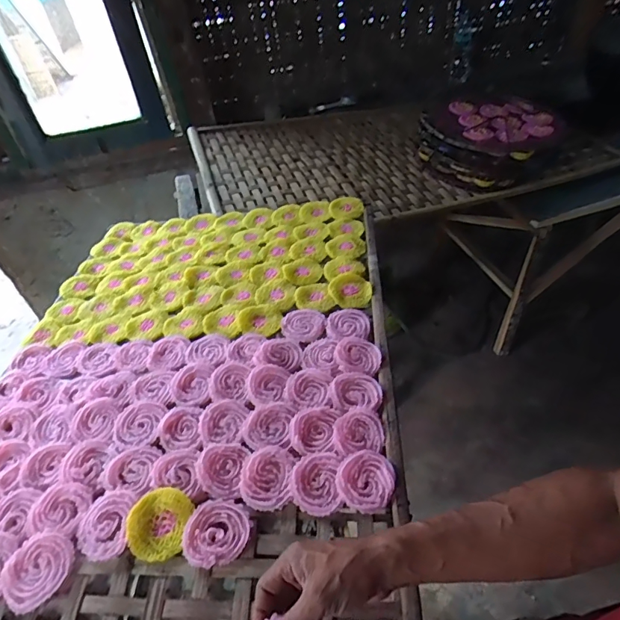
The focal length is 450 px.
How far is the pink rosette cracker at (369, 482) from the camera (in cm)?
54.8
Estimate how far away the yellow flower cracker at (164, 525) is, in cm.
52.7
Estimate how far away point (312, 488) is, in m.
0.548
